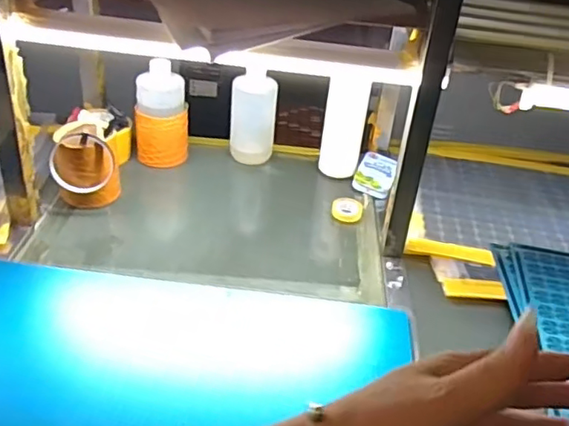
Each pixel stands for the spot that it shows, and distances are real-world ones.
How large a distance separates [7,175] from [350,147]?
50.0cm

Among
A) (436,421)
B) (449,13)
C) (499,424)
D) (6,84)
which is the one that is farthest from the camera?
(6,84)

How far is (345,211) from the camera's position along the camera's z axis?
87.0cm

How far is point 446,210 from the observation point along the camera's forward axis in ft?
2.95

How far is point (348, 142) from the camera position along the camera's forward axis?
3.088ft

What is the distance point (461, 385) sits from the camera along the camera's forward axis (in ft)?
0.87

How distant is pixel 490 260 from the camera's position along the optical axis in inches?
31.63

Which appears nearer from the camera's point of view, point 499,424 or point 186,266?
point 499,424

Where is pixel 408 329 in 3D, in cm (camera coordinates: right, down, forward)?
(15.0, 14.0, 70.1)

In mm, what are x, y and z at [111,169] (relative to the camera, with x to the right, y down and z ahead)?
(-239, -61, 819)

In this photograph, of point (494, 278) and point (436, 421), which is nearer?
point (436, 421)

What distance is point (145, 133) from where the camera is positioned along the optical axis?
0.92 meters

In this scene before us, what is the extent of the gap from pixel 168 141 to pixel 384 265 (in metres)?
0.39

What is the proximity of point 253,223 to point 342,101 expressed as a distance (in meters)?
0.26

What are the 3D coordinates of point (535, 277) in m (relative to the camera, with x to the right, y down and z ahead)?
(0.343, 0.089, 0.781)

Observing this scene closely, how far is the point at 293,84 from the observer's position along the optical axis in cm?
92.2

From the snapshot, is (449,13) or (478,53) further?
(478,53)

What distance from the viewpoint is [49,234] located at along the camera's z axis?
2.593ft

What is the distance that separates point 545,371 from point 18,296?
0.56 meters

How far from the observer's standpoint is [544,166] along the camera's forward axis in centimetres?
108.7

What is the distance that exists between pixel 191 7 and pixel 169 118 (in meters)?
0.23

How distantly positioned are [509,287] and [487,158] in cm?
39.4

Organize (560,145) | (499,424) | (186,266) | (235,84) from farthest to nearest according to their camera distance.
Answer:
(560,145)
(235,84)
(186,266)
(499,424)
